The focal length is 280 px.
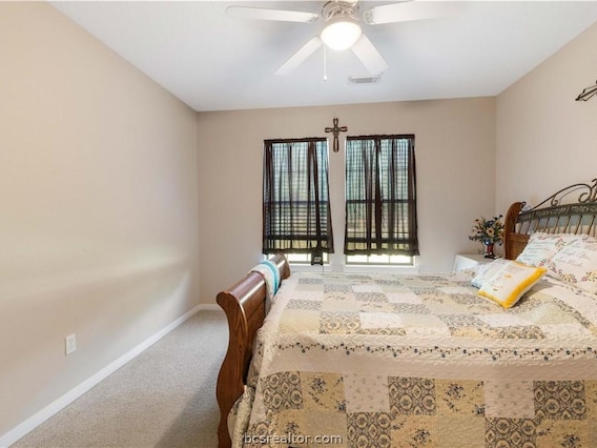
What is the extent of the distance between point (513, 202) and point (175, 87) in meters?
3.83

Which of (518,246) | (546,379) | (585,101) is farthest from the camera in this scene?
(518,246)

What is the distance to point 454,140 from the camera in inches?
136

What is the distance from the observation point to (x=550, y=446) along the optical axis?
1.25 m

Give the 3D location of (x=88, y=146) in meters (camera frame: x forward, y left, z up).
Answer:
(2.09, 1.58, 0.58)

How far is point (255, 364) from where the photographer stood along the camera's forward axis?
4.61ft

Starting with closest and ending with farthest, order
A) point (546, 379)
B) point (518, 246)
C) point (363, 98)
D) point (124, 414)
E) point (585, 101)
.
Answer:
1. point (546, 379)
2. point (124, 414)
3. point (585, 101)
4. point (518, 246)
5. point (363, 98)

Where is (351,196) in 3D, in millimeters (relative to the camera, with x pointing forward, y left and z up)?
(3574, -666, 351)

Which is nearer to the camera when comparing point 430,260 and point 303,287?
point 303,287

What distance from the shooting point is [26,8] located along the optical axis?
1676mm

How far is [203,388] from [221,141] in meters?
2.87

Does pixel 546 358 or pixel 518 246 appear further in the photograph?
pixel 518 246

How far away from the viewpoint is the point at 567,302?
1.49 m

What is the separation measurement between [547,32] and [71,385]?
14.2 feet

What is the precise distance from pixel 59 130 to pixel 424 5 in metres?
2.34

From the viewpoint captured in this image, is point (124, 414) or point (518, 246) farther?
point (518, 246)

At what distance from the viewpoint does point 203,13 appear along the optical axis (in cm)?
189

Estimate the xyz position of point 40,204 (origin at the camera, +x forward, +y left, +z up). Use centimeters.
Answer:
(174, 162, 12)

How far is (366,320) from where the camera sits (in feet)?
4.81

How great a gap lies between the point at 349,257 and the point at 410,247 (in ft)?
2.46

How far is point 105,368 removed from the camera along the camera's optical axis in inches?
88.0

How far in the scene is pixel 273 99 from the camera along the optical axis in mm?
3366

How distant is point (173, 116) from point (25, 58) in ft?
5.18
